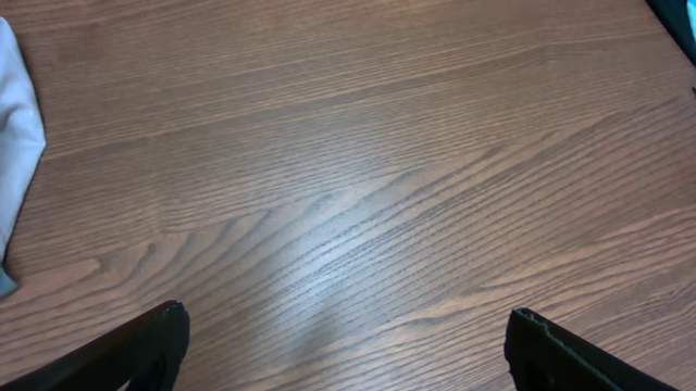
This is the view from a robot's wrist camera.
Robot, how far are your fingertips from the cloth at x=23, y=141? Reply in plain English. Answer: The gap from the gripper tips to the cloth at x=23, y=141 is around 31.3 cm.
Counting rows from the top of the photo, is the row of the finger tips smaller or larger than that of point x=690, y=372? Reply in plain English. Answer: The row number is smaller for the finger tips.
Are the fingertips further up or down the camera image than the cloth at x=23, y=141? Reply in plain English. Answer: In the camera image, the fingertips appear further down.
